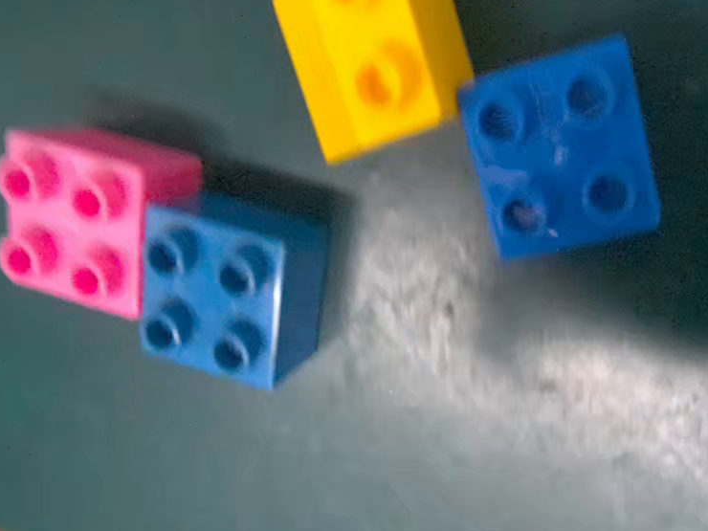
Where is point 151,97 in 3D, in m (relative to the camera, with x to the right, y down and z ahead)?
(-0.044, -0.036, 0.168)

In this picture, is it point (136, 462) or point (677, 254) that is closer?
point (677, 254)

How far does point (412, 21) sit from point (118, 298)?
89 millimetres

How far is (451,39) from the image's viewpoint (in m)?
0.125

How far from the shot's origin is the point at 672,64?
118mm

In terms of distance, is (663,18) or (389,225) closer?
(663,18)

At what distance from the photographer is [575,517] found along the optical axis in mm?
147

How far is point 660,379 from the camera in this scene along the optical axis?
13.1 cm

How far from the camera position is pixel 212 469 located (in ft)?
0.611

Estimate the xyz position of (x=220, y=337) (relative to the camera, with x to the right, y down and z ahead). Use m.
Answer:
(-0.026, 0.014, 0.147)

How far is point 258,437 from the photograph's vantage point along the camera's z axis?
0.178 m

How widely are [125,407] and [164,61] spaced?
86 mm

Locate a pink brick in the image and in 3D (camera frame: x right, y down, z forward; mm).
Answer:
(68, 220), at (-58, -9, 159)

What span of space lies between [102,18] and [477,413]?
121mm

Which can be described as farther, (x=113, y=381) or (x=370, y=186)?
(x=113, y=381)

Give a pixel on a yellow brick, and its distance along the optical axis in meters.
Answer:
(367, 33), 0.114 meters

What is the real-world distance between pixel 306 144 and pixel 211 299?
0.125 ft

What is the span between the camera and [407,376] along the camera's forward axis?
157 millimetres

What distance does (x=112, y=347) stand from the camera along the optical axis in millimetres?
190
